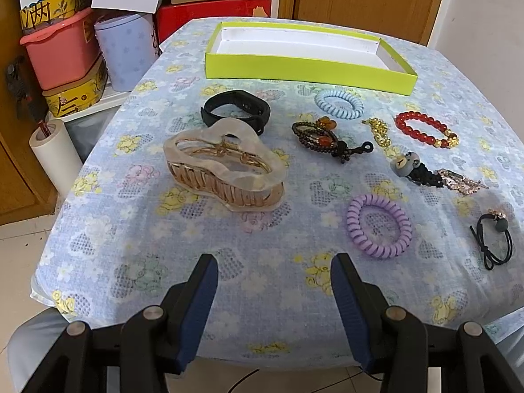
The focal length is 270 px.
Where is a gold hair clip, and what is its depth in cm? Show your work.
Pixel: (196, 155)
Edges: (210, 195), (246, 124)
Size in the image = √((246 − 210)² + (195 − 124)²) = 80 px
Physical size ≈ 5.6 cm
Distance = focal length × physical size ÷ size in the image = 270 × 5.6 ÷ 80 = 18.9 cm
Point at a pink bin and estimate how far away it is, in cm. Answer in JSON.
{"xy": [62, 50], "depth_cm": 54.3}
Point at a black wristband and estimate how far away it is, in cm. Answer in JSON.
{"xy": [241, 99], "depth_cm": 26.0}
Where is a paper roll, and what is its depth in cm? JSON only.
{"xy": [55, 153], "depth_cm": 62.4}
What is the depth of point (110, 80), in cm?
74.8
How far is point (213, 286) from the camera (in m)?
0.108
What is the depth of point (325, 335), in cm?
13.5
